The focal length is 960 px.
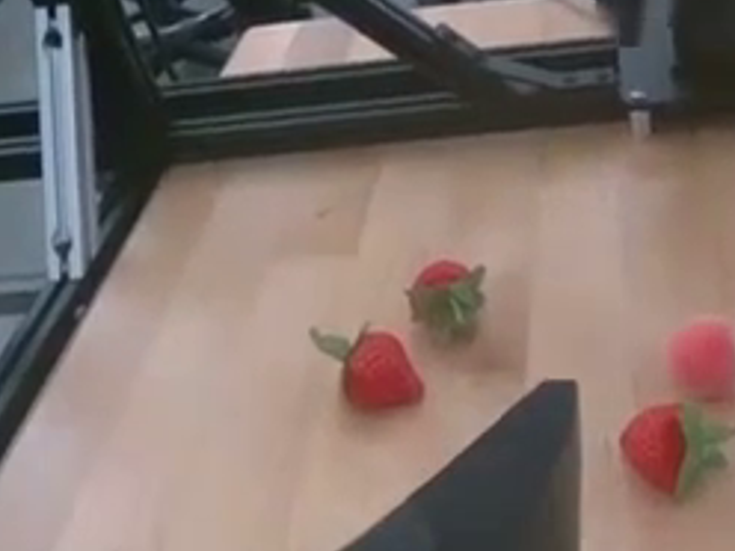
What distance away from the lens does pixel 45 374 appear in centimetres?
52.0

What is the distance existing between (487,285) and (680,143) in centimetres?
15.5

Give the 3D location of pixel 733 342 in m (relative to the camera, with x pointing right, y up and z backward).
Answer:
(0.161, -0.029, -0.403)

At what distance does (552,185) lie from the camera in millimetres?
530

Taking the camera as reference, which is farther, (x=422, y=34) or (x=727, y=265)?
(x=422, y=34)

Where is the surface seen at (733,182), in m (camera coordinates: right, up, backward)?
(0.195, 0.051, -0.491)

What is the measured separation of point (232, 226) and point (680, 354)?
28.4cm

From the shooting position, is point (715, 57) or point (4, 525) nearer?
point (4, 525)

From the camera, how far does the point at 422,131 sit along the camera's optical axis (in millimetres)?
598

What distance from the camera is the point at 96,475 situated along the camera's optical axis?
44.5cm

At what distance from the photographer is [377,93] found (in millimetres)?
622

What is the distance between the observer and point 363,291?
49.8cm

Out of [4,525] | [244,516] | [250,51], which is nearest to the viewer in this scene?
[244,516]

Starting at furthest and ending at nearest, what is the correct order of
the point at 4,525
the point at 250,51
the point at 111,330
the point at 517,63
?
the point at 250,51, the point at 517,63, the point at 111,330, the point at 4,525

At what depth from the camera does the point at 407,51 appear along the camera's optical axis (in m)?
0.57

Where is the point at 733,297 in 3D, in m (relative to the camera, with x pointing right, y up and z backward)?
(0.169, -0.010, -0.425)

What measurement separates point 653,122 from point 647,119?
0.041 ft

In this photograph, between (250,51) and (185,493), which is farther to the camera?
(250,51)

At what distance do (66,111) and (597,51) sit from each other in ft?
1.01

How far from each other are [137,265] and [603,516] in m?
0.31

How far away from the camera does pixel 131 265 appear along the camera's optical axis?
1.866ft

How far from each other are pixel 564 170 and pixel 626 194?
45 millimetres

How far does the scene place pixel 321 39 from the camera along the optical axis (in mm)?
729
